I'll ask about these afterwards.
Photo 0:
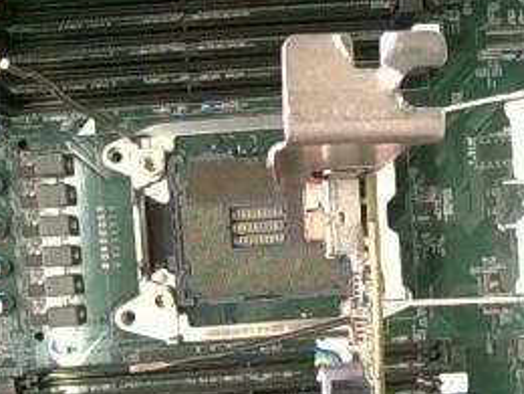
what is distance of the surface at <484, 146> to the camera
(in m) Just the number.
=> 0.28
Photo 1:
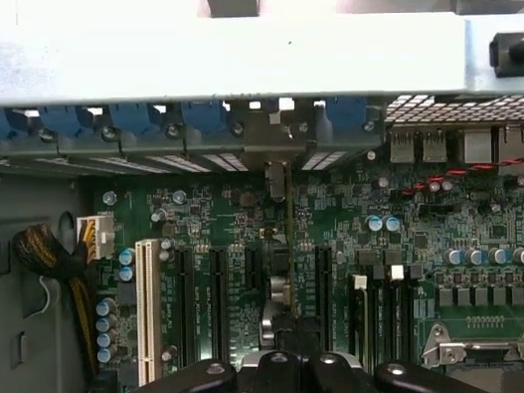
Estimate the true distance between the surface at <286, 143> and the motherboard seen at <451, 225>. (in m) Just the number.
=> 0.15
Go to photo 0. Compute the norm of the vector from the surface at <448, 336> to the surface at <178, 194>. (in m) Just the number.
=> 0.11
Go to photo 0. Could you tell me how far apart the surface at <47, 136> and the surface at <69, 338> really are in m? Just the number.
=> 0.07
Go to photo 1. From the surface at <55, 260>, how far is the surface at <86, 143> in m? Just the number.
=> 0.07
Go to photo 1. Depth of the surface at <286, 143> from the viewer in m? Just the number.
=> 0.12
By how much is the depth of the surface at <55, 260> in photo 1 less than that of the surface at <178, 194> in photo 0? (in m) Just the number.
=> 0.11
